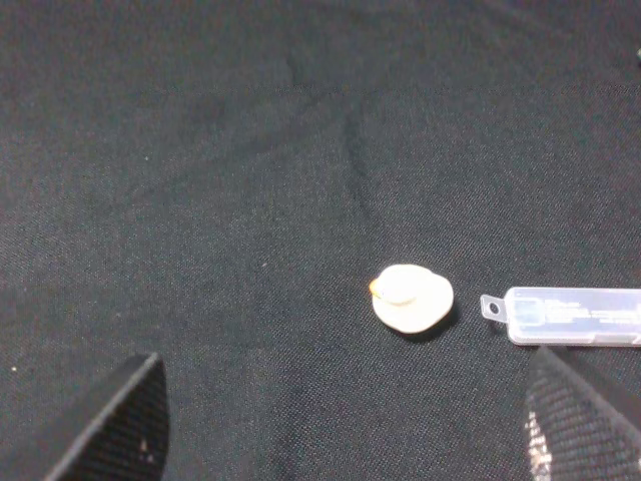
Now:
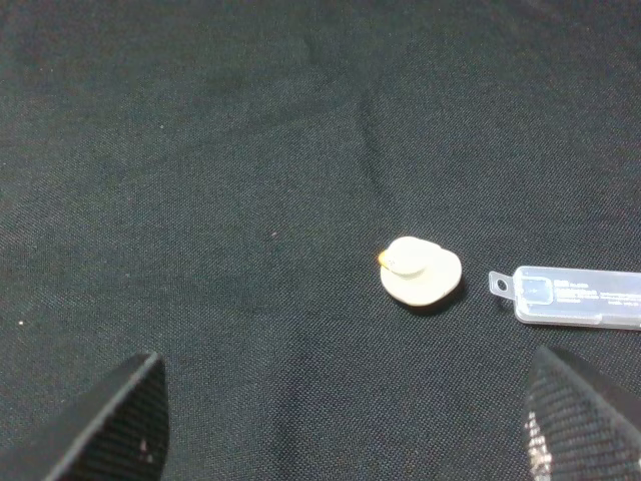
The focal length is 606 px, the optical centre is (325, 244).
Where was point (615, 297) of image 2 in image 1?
[606, 314]
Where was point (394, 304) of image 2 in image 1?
[387, 331]
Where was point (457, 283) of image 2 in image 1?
[449, 308]
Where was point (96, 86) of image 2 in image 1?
[79, 119]
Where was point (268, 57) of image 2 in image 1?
[251, 81]
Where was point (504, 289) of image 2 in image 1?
[496, 312]
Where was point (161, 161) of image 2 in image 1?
[148, 194]
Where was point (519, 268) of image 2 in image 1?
[510, 289]
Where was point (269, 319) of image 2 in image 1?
[263, 353]
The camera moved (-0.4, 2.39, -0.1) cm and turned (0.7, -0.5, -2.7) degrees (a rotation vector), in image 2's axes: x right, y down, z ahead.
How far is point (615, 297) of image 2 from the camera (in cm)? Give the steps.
In image 1: (606, 314)
Lens distortion: small
Corrected for the turn = (606, 314) rotated by (-0.7, 0.5, 2.7) degrees = (609, 335)
Parallax in y = 335 − 297 = 38 px
Pixels from centre = 335 − 244 = 91 px
Depth = (focal length × move down − pixels from centre × move ahead) ÷ parallax = (606 × 2.39 − 91 × (-0.1)) ÷ 38 = (1448.34 − (-9.1)) ÷ 38 = 1457.44 ÷ 38 = 38.4 cm
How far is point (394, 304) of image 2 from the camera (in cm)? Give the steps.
In image 1: (387, 331)
Lens distortion: small
Corrected for the turn = (387, 331) rotated by (-0.7, 0.5, 2.7) degrees = (388, 342)
Parallax in y = 342 − 304 = 38 px
Pixels from centre = 342 − 244 = 98 px
Depth = (focal length × move down − pixels from centre × move ahead) ÷ parallax = (606 × 2.39 − 98 × (-0.1)) ÷ 38 = (1448.34 − (-9.8)) ÷ 38 = 1458.14 ÷ 38 = 38.4 cm
